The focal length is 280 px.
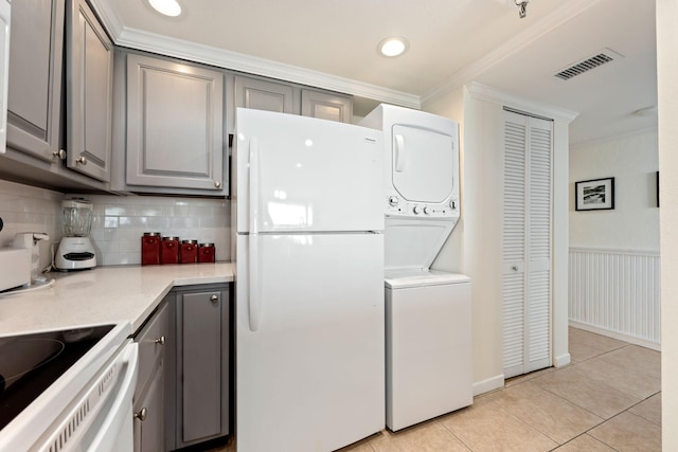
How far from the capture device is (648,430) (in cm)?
169

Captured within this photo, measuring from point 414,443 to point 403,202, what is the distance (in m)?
1.38

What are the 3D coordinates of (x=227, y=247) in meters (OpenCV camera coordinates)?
(-0.85, 0.16, 2.15)

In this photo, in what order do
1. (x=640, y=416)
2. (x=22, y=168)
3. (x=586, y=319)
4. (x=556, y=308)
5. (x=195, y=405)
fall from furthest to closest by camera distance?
(x=586, y=319), (x=556, y=308), (x=640, y=416), (x=195, y=405), (x=22, y=168)

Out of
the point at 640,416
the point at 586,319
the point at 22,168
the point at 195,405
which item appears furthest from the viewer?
the point at 586,319

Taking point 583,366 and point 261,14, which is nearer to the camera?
point 261,14

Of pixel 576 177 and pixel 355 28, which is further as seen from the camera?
pixel 576 177

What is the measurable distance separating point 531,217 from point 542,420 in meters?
1.45

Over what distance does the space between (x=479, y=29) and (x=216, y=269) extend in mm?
2061

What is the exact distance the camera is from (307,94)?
2037mm

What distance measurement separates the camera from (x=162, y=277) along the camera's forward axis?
4.74 feet

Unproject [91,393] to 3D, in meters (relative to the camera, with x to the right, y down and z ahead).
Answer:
(-0.50, 0.34, 0.57)

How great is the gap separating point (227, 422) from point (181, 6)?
7.06ft

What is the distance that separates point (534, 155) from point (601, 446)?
1987 mm

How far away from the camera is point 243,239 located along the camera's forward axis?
1318mm

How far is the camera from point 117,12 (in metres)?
1.47

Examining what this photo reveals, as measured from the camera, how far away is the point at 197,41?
1.71m

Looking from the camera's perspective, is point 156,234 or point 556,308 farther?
point 556,308

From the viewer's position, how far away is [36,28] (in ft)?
3.19

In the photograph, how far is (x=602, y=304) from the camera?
3.28m

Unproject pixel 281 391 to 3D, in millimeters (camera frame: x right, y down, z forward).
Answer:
(-278, 797, 1365)

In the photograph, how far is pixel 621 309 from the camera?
3105 millimetres

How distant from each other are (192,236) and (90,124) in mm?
918
